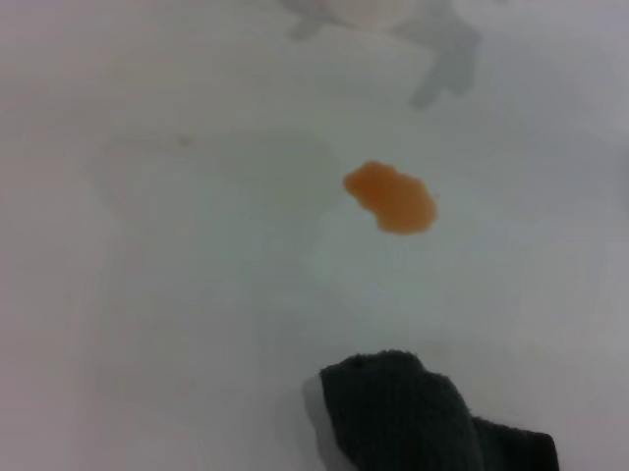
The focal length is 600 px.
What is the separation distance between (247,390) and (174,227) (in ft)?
0.235

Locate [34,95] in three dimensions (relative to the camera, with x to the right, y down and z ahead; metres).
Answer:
(-0.118, -0.062, 0.261)

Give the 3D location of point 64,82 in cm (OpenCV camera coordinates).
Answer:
(-10.8, -6.9, 26.8)

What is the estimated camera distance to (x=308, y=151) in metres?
0.269

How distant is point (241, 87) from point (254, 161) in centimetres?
4.5

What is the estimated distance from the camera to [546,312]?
242mm

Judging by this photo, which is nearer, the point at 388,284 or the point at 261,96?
the point at 388,284

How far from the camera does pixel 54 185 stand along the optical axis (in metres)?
0.238

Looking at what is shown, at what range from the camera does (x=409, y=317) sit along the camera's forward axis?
0.231 meters

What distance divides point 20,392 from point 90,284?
4.3 centimetres

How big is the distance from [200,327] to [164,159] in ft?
0.259

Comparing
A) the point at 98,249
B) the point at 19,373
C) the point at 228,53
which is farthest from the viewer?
the point at 228,53

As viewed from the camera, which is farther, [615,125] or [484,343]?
[615,125]

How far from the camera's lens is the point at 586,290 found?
0.825ft

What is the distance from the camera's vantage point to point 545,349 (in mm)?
233

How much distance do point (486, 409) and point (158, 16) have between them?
237 millimetres

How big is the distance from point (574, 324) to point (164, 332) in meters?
0.160

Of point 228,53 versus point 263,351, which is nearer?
point 263,351

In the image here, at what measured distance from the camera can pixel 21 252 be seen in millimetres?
220

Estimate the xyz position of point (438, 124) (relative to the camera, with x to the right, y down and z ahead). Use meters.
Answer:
(0.063, -0.055, 0.292)

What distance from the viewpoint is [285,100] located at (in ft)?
0.931

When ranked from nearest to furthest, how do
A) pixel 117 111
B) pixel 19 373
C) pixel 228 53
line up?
1. pixel 19 373
2. pixel 117 111
3. pixel 228 53

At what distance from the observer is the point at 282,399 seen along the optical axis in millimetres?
206
